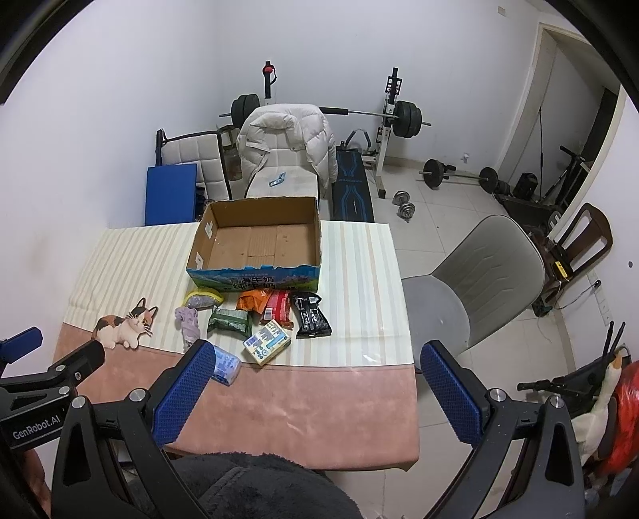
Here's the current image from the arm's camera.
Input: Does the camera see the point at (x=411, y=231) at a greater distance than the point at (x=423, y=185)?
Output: no
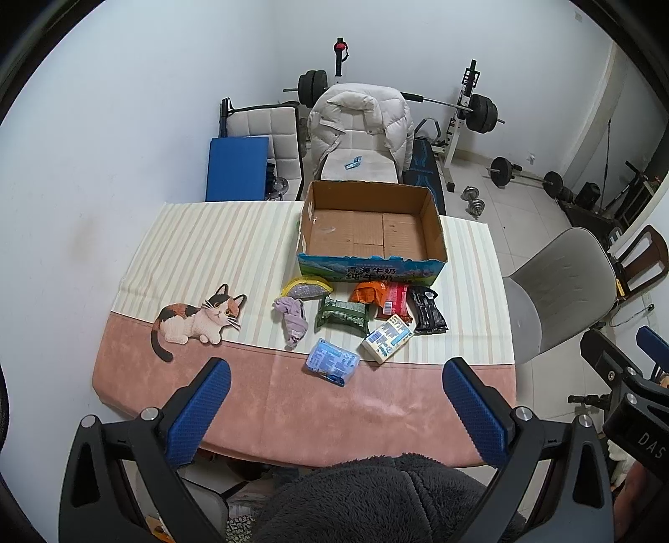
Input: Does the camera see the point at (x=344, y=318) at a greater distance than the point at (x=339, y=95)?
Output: no
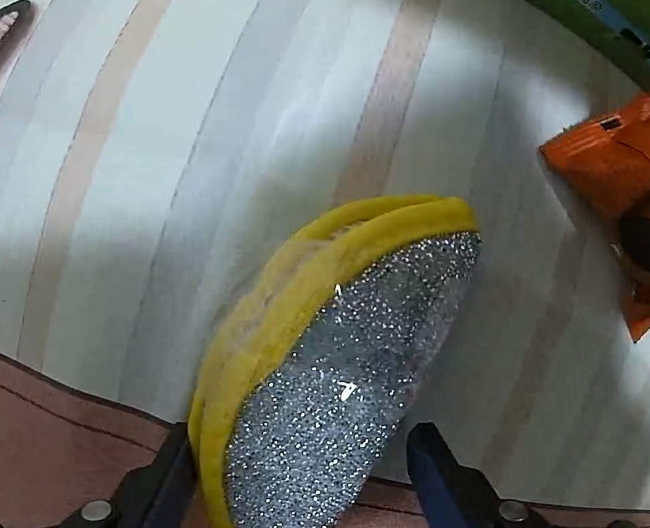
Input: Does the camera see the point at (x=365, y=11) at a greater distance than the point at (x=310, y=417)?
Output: yes
